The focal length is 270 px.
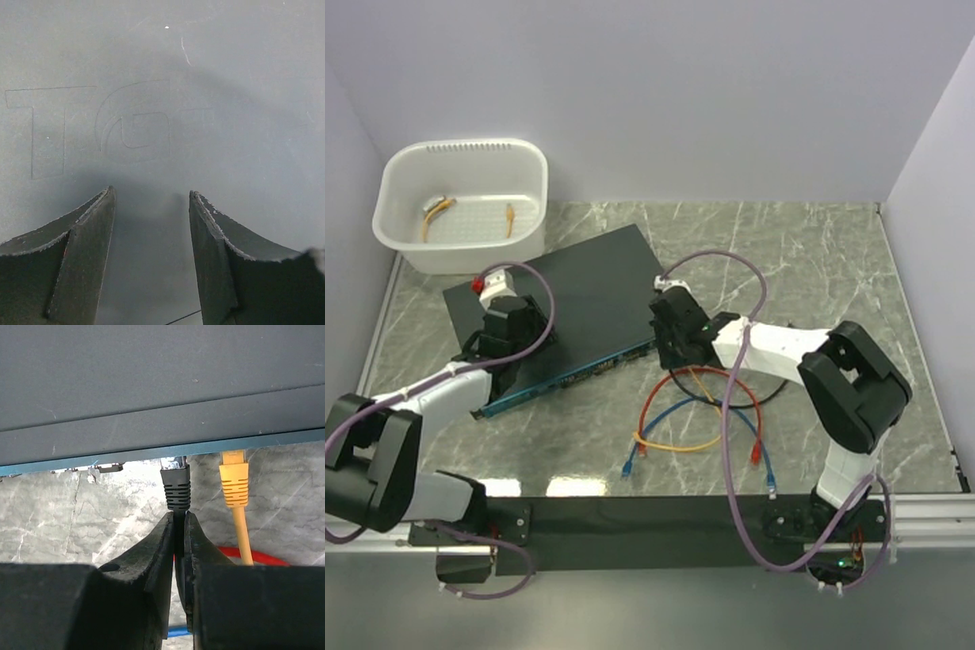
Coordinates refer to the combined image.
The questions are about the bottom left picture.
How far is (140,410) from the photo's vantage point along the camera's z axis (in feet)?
0.359

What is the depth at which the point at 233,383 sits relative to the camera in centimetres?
9.8

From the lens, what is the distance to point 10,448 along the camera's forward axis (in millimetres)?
129

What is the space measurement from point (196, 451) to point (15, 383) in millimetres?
83

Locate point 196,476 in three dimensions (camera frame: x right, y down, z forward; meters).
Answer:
(0.020, -0.006, 0.157)

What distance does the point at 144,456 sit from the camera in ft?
0.379

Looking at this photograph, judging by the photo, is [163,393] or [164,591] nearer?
[164,591]

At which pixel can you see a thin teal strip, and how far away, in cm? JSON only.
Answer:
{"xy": [320, 431], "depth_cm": 9.6}

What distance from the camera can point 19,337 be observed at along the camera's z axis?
0.113m

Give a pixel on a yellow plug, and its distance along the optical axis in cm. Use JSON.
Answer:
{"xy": [234, 484], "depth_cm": 12.3}

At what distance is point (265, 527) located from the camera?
0.155 metres

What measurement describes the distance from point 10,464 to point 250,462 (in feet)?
0.401

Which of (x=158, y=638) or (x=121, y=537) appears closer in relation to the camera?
(x=158, y=638)

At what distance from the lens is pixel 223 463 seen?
0.397 ft

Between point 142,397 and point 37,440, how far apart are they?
53 millimetres

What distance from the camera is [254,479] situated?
5.86 inches

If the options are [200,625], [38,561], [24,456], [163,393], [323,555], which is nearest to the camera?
[200,625]

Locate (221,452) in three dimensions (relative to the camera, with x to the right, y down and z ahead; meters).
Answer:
(0.027, -0.016, 0.119)

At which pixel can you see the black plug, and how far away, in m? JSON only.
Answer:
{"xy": [176, 484], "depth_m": 0.126}

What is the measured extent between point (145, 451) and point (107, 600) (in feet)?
0.263
